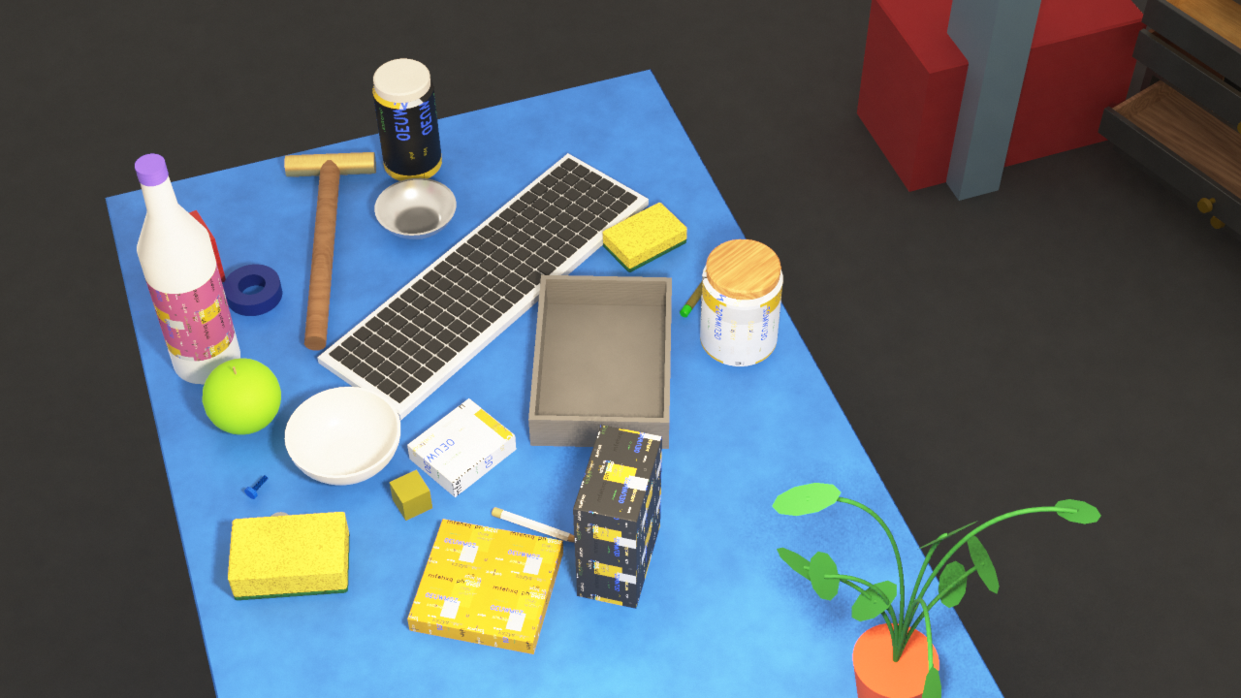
At what distance from the camera does the bottle near [182, 279] appear? Report lengths in cm. Digits only.

178

How much extra depth does the bowl near [343, 435] have over the box near [618, 516]? Report lengths in cm. Digits only.

25

What's the front-to-back distance from point [380, 222] to point [1082, 216], relative to the camera? Report lengths in cm. Digits only.

116

Tell me which of the keyboard near [481, 284] and point [924, 36] is more distant from the lens.

point [924, 36]

Report the depth value at point [360, 44]. Report lengths in cm. Digits only.

353

Check which of point [601, 355] and point [141, 373] is farther from the camera.

point [141, 373]

What depth does the camera see point [334, 217] at? Report lengths in cm. Digits only.

205

